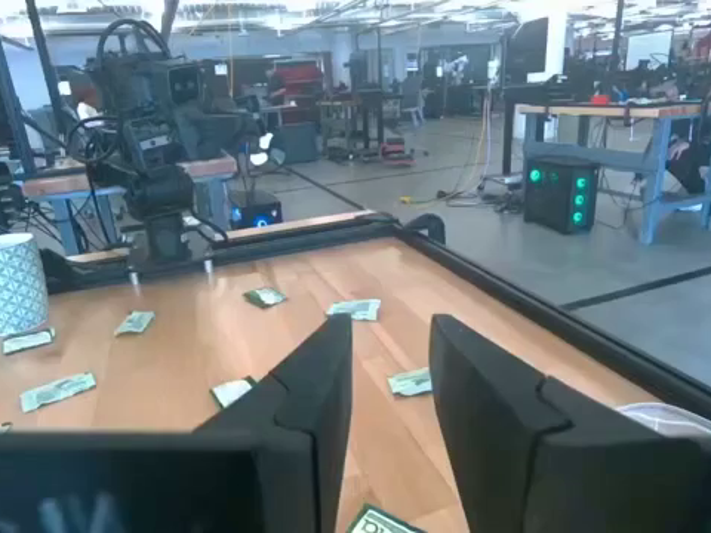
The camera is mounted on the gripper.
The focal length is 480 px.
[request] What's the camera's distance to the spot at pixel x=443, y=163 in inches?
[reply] 190.1
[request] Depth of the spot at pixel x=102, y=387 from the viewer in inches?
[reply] 17.5
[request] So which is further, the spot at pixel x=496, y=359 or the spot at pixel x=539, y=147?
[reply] spot at pixel x=539, y=147
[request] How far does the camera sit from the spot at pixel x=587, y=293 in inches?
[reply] 100.0
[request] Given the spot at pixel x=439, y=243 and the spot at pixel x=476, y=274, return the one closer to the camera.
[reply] spot at pixel x=476, y=274
